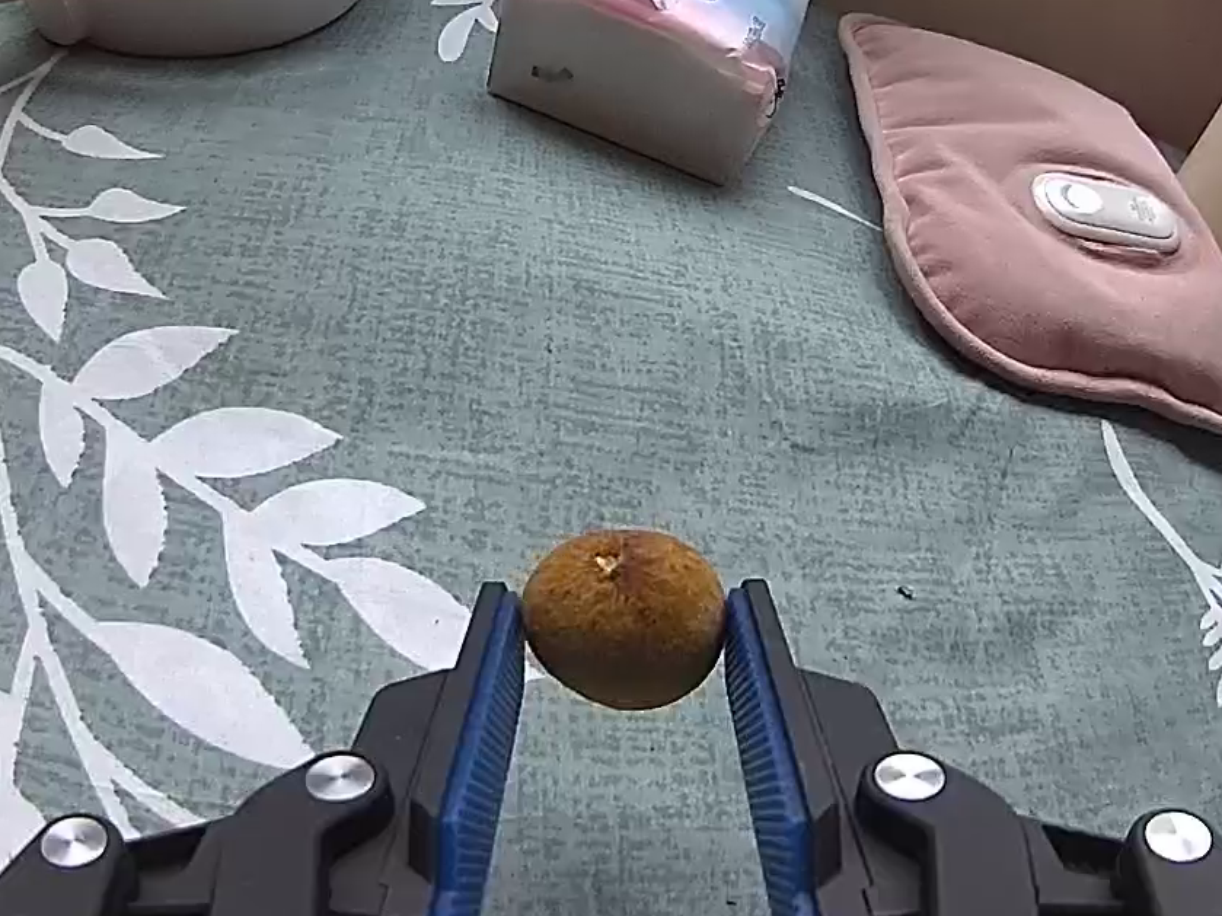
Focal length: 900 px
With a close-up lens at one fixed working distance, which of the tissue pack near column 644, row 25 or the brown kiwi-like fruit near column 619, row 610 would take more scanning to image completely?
the tissue pack
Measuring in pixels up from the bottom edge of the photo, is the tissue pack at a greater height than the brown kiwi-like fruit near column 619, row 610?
yes
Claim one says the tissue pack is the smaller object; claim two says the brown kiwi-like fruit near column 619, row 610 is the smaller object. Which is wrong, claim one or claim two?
claim one
